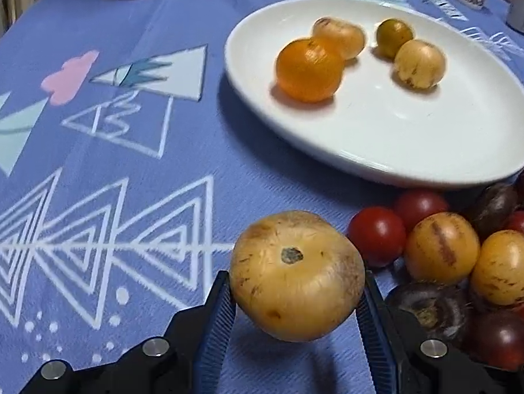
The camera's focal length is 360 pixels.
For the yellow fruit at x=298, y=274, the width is 1.5 in.
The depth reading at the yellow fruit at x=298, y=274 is 3.9 in.
